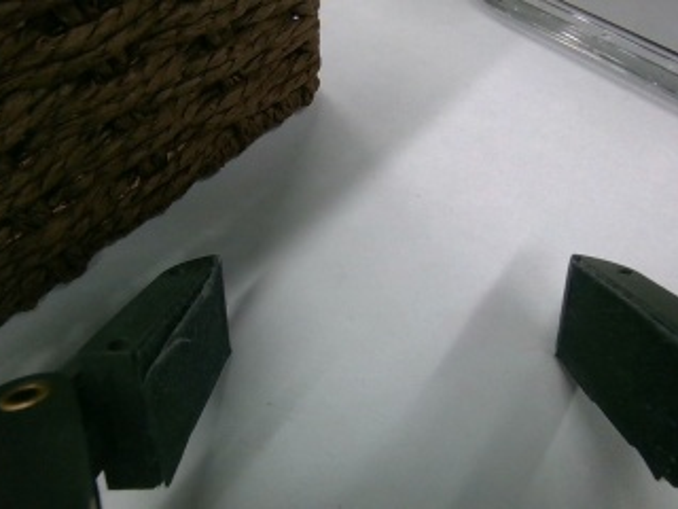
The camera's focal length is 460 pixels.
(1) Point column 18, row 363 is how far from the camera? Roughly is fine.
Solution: 10cm
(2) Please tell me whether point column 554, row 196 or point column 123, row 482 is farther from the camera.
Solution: Point column 554, row 196
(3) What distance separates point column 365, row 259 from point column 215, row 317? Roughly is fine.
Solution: 4cm
